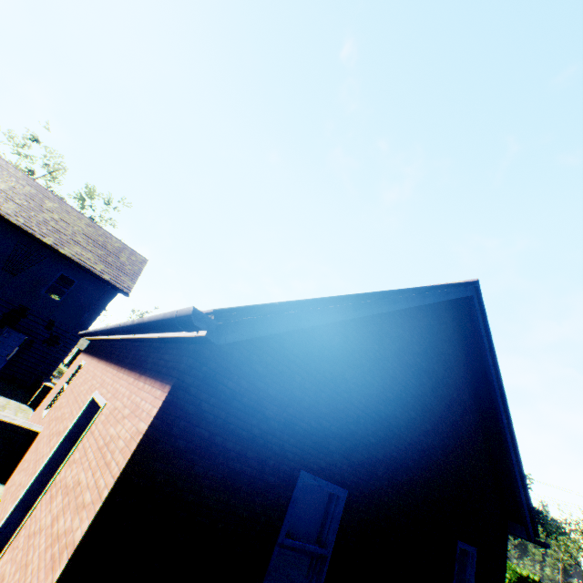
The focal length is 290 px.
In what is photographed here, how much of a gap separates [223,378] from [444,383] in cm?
554

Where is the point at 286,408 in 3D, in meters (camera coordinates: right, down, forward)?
(-0.06, 1.51, 3.77)

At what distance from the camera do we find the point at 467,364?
7562mm

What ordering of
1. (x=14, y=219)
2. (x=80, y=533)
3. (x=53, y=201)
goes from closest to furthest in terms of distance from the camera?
(x=80, y=533) → (x=14, y=219) → (x=53, y=201)

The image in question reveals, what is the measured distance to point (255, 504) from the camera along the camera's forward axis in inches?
131

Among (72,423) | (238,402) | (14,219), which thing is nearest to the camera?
(238,402)

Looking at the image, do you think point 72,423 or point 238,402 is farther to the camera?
point 72,423

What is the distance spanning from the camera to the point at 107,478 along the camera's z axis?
268cm

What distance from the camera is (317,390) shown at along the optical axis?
4.15 meters

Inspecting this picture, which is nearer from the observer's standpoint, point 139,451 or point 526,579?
point 139,451

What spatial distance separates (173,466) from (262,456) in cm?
106

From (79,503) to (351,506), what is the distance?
3.46 m

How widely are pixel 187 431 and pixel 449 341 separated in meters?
6.38

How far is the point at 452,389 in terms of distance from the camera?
683cm

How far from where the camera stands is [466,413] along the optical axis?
717cm

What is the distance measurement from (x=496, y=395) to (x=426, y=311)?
3007mm

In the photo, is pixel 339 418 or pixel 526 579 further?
pixel 526 579

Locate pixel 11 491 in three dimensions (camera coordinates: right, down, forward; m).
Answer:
(-4.89, 3.49, 5.09)

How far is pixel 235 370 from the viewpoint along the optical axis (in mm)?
3381

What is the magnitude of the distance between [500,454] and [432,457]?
3.34 metres

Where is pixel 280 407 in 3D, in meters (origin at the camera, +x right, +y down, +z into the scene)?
(-0.14, 1.48, 3.71)

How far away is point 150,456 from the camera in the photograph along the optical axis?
2.72 m

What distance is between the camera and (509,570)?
30016 millimetres
